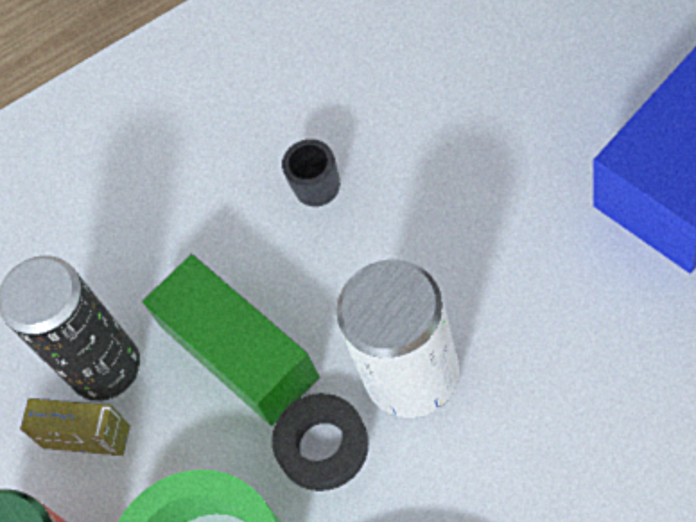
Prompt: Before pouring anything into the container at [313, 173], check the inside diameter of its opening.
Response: 29 millimetres

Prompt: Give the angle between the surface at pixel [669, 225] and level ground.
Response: 89°

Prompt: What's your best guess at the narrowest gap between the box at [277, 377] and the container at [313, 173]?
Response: 87 millimetres

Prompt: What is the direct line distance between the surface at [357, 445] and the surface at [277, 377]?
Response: 70 millimetres

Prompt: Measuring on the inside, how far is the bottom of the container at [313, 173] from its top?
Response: 32 millimetres

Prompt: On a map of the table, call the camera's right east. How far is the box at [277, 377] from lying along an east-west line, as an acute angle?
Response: 44°

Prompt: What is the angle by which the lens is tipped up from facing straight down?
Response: 27°

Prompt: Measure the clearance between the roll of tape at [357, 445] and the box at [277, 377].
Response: 5 millimetres

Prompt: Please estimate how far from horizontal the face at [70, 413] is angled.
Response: 0°

